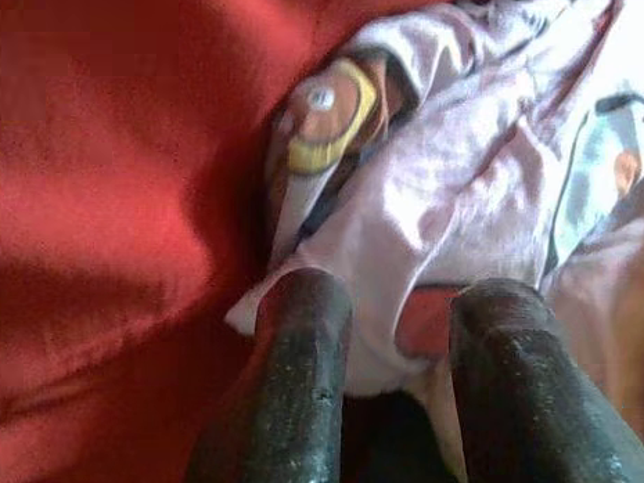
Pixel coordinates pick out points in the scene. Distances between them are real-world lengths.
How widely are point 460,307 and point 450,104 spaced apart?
230 millimetres

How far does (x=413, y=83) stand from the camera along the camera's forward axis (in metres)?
0.284

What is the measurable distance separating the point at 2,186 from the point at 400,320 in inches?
7.42

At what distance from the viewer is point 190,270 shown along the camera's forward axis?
0.249m

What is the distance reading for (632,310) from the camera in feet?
0.895

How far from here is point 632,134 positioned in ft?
1.036

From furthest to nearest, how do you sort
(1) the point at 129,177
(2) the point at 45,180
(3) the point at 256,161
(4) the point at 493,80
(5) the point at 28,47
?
(4) the point at 493,80, (3) the point at 256,161, (1) the point at 129,177, (2) the point at 45,180, (5) the point at 28,47

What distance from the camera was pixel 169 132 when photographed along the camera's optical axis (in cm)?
19.6

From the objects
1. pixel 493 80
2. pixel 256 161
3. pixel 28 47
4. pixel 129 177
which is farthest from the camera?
pixel 493 80

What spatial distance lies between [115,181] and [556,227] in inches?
8.51

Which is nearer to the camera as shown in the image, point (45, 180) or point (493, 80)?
point (45, 180)

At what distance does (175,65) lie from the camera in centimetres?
17.0

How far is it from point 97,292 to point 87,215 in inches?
1.54

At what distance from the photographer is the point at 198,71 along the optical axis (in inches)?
7.14

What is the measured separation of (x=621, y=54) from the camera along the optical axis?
0.343 meters

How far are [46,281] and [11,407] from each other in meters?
0.078

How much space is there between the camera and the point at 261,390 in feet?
0.213

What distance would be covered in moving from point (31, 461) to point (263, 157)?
17.9 cm

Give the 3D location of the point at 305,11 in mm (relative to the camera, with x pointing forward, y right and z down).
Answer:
(209, -6, -84)

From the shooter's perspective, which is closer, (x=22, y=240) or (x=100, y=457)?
(x=22, y=240)

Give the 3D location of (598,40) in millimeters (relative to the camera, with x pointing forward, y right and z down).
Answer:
(357, 181, -131)

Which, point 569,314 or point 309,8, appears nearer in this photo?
point 309,8

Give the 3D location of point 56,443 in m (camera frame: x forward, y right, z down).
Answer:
(0.264, -0.125, 0.096)
